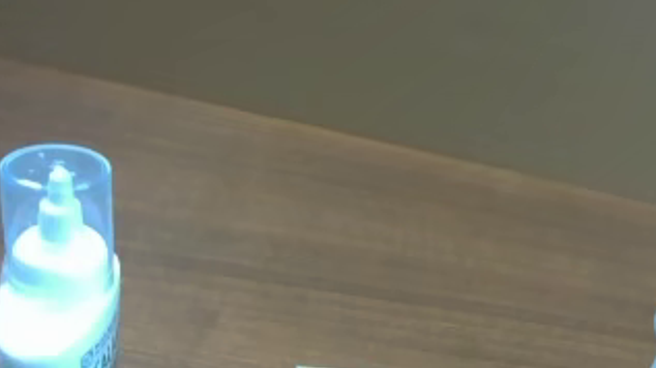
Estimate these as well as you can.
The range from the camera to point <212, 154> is 54.5 cm.
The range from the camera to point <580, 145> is 58.6 cm.
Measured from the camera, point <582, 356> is 38.7 cm away.
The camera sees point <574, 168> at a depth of 59.7 cm.
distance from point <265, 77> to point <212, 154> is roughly 9.8 cm
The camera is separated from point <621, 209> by 58.3 cm.
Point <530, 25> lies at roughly 54.6 cm from the camera.
